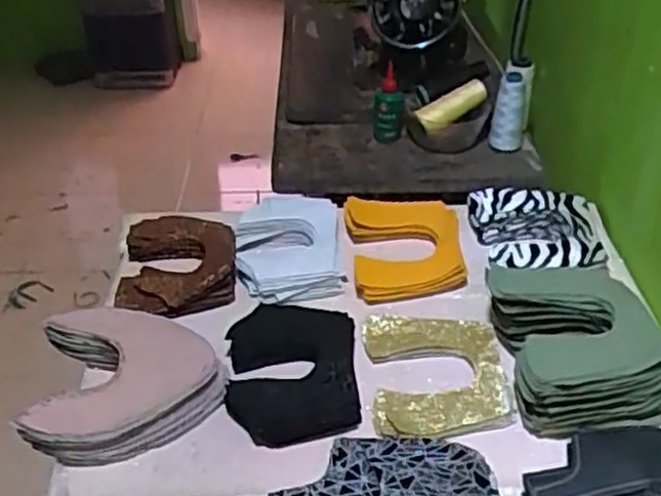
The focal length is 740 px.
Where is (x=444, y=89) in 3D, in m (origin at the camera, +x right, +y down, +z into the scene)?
(0.182, -0.254, 1.196)

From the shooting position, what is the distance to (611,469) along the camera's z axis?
0.640 m

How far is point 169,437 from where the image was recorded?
2.264 feet

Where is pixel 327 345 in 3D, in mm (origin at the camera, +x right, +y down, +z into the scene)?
(-3, 101, 764)

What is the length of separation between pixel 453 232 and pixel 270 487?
417 mm

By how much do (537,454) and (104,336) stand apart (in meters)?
0.430

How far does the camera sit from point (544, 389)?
0.665m

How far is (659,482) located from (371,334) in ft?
1.012

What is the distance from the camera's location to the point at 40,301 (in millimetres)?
2066

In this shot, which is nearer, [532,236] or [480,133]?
[532,236]

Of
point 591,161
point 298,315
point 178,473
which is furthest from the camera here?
point 591,161

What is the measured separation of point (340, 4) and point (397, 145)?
29.94 inches

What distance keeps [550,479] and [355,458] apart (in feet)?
0.548

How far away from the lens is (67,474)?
2.172 feet

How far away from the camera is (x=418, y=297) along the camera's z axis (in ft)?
2.826

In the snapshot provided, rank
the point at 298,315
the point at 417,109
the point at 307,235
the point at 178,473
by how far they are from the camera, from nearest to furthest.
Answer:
the point at 178,473 → the point at 298,315 → the point at 307,235 → the point at 417,109

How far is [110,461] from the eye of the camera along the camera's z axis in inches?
26.35

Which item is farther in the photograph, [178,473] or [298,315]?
[298,315]

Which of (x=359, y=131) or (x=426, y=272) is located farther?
(x=359, y=131)

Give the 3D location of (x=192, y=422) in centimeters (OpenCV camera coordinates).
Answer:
(-13.2, 16.7, 70.1)

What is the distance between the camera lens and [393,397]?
0.727m

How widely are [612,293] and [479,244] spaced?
220mm

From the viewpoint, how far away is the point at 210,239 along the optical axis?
3.005 feet
